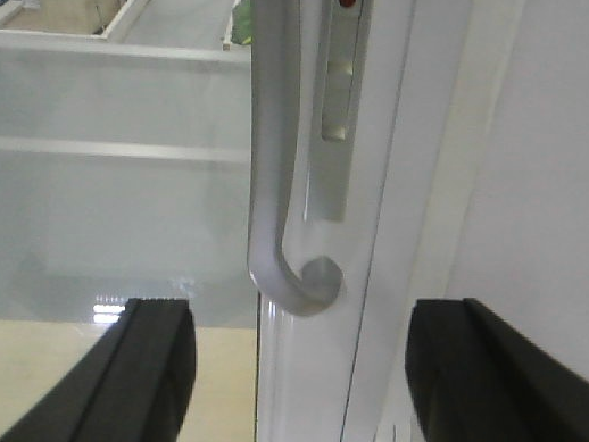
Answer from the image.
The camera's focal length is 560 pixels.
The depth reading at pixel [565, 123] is 14.1in.
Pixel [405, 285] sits 16.6in from the camera.
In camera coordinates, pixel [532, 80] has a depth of 13.2in.
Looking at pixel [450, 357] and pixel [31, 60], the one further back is pixel [31, 60].
